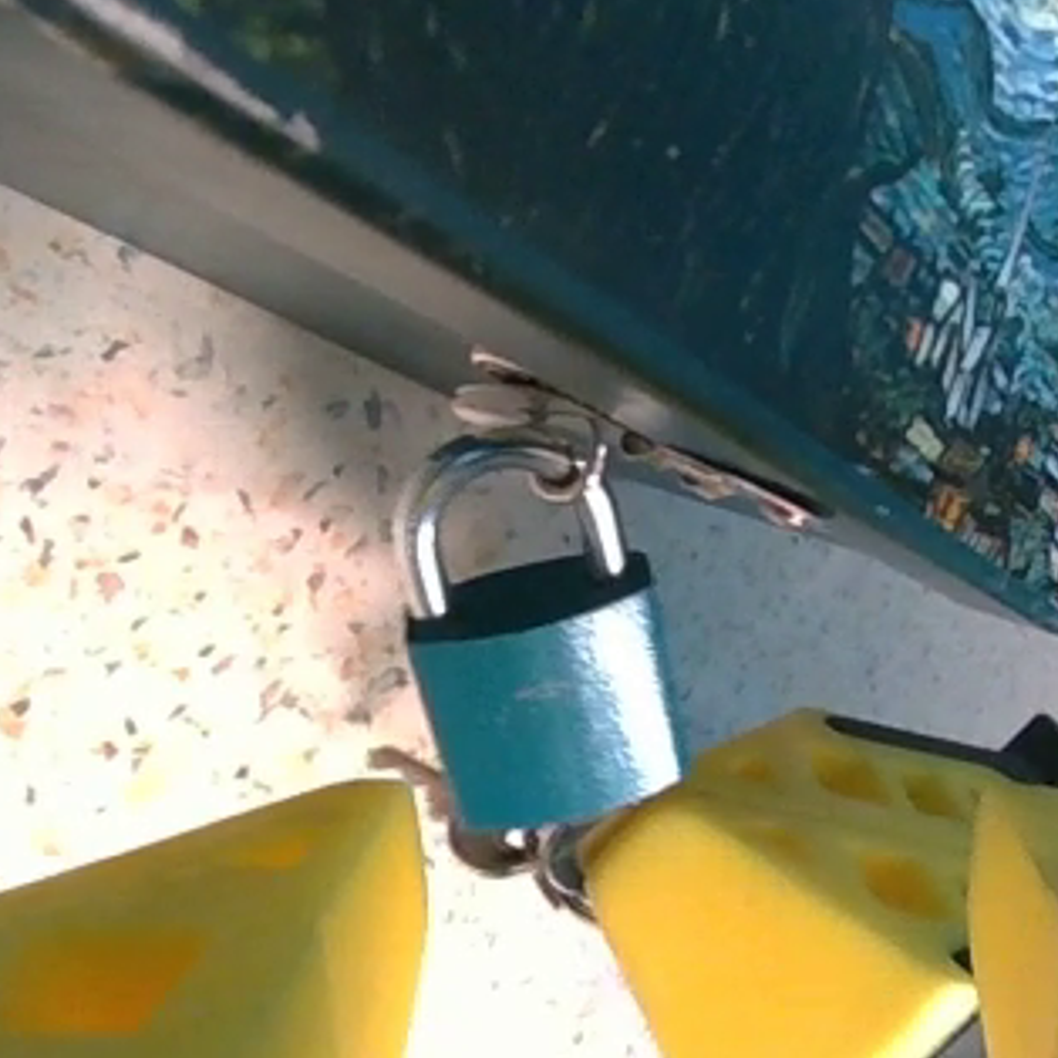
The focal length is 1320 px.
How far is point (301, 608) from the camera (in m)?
0.159
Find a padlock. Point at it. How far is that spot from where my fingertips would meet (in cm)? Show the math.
Where the fingertips would meet: pixel (694, 850), depth ≈ 9.3 cm
Padlock: pixel (537, 658), depth ≈ 12.5 cm
Forward = object depth − fingertip depth = 12.5 − 9.3 = 3.2 cm
Right of the fingertips ≈ -1.5 cm
Down from the fingertips ≈ -0.7 cm
Straight-line distance = √(forward² + right² + down²) = √(3.2² + (-1.5)² + (-0.7)²) = 3.6 cm
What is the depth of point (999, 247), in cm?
12.2
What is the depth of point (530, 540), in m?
0.193
